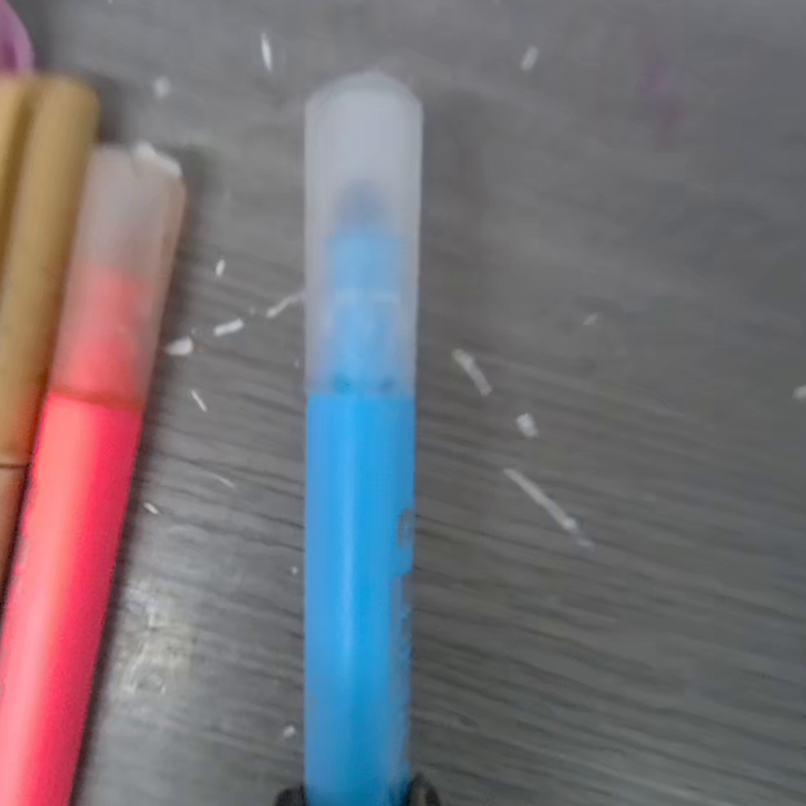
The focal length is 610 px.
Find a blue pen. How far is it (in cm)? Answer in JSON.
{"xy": [347, 518], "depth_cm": 7.8}
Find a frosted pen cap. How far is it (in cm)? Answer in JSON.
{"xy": [134, 191], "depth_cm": 9.2}
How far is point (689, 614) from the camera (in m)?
0.114
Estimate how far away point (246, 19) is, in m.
0.102
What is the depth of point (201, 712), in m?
0.112
